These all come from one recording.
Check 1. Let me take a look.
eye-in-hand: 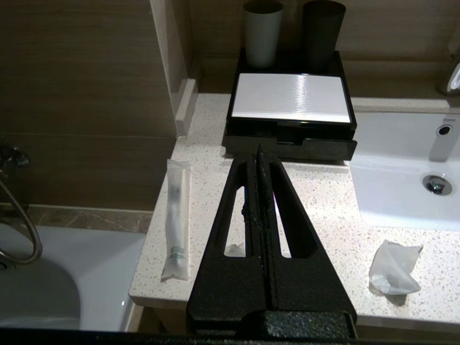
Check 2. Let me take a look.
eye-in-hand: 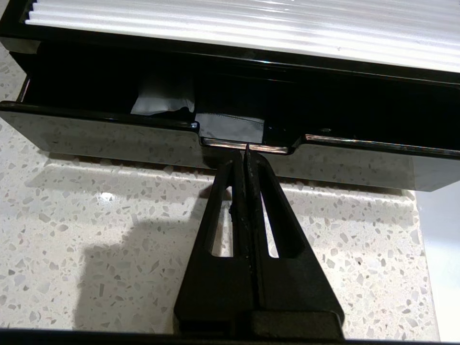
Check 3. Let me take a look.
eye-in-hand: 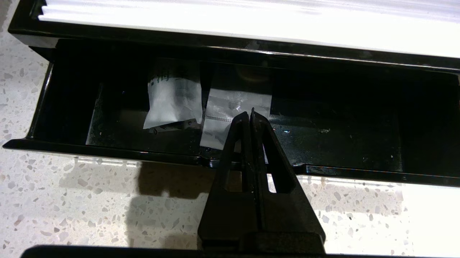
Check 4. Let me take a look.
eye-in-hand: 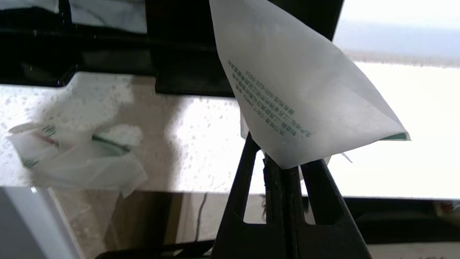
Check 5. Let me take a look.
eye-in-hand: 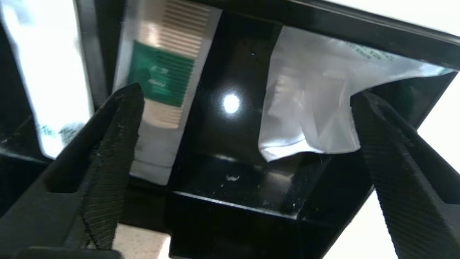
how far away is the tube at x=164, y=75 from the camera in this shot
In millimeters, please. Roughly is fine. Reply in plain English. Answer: The depth is 155 mm.
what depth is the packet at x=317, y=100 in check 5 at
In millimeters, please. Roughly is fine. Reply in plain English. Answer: The packet at x=317, y=100 in check 5 sits about 144 mm away.
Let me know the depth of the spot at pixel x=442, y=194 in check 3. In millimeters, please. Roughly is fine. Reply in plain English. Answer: Maybe 153 mm.
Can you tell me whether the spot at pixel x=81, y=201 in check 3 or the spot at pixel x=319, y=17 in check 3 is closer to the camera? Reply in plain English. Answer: Going with the spot at pixel x=319, y=17 in check 3.
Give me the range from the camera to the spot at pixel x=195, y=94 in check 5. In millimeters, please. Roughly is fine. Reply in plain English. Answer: About 174 mm.
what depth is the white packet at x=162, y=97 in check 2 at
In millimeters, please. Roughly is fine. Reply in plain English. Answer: Around 158 mm.
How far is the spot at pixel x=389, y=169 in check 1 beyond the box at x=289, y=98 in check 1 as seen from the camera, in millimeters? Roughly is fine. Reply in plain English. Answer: 159 mm, approximately.
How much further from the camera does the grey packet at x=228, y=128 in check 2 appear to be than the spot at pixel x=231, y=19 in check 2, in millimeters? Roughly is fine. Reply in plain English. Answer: The grey packet at x=228, y=128 in check 2 is 32 mm farther back.
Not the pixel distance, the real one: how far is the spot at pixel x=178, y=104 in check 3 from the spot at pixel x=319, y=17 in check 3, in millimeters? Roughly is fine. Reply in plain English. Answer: Roughly 81 mm.
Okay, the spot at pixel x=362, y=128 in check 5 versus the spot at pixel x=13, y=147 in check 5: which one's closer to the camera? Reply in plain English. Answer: The nearer one is the spot at pixel x=362, y=128 in check 5.
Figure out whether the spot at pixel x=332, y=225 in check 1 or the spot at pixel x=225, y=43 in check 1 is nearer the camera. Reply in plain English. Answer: Should be the spot at pixel x=332, y=225 in check 1.
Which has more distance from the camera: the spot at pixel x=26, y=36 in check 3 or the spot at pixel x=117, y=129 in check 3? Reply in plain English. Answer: I think the spot at pixel x=117, y=129 in check 3.
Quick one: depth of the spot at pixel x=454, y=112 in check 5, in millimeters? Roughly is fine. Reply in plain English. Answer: 197 mm, roughly.
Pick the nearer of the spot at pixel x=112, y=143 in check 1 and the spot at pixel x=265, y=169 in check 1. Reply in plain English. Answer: It's the spot at pixel x=265, y=169 in check 1.
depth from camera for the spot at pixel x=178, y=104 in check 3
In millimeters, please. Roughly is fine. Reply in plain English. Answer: Depth: 128 mm.
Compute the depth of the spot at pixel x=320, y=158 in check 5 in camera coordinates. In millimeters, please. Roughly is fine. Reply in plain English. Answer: 190 mm.
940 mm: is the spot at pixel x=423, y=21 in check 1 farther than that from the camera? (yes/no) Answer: No
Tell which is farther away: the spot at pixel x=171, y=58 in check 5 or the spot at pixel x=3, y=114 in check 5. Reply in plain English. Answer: The spot at pixel x=3, y=114 in check 5 is the farther one.
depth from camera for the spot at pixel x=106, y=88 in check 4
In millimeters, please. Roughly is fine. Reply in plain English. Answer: Depth: 226 mm.
